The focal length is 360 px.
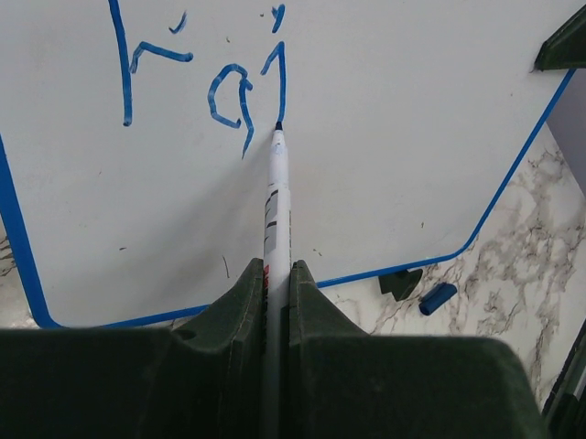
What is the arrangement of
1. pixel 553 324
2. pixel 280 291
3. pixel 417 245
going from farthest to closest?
pixel 553 324 → pixel 417 245 → pixel 280 291

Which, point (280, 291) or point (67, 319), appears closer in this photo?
point (280, 291)

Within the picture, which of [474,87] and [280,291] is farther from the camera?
[474,87]

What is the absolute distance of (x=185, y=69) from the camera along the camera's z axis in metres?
0.124

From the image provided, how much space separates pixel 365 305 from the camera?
0.932 ft

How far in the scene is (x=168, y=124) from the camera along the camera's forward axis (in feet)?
0.436

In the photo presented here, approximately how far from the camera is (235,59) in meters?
0.130

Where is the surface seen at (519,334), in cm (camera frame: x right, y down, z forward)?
(23.5, 11.6, 37.2)

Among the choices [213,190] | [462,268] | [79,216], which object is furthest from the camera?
[462,268]

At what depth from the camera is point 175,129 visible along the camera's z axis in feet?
0.443

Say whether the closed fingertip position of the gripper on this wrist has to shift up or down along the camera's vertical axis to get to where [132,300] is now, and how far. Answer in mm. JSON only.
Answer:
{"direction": "down", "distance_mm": 19}

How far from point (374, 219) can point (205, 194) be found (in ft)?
0.365

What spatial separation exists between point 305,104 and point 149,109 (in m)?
0.063

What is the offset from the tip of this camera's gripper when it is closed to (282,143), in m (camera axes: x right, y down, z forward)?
(0.001, -0.053, 0.002)

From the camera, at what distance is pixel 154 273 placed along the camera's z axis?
17.3cm

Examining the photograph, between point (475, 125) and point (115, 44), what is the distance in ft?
0.637

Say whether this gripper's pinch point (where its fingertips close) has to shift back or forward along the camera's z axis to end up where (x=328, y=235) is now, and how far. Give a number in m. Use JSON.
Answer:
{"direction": "forward", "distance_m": 0.063}

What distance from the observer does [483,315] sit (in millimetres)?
350

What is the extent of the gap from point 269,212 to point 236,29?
6.5 centimetres

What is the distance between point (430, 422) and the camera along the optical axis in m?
0.030

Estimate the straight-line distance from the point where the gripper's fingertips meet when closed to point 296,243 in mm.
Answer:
56

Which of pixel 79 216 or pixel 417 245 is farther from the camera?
pixel 417 245

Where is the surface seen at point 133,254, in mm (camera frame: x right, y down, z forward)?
(-73, 14, 161)

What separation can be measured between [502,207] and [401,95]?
29.3 cm

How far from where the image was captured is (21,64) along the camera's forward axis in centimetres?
10.4

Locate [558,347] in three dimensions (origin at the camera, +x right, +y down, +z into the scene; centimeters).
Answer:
(29.9, 14.0, 40.2)

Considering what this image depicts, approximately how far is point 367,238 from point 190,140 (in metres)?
0.133
